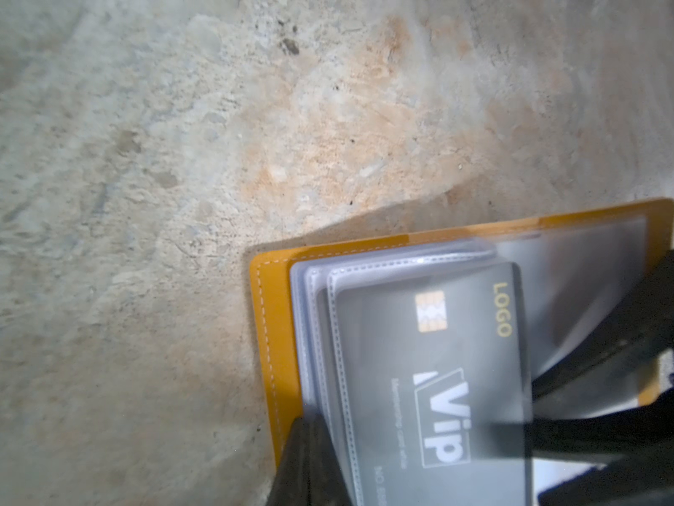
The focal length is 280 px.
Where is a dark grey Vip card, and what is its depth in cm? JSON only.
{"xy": [435, 373], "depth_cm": 8.4}
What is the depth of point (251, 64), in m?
0.09
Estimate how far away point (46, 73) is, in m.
0.07
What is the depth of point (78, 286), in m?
0.08
